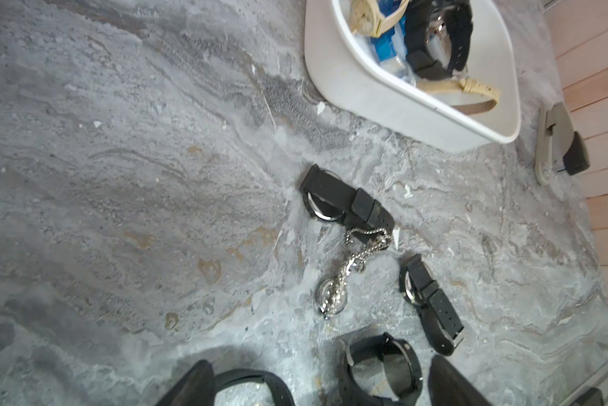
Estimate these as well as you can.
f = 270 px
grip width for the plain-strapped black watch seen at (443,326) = 1.1 inches
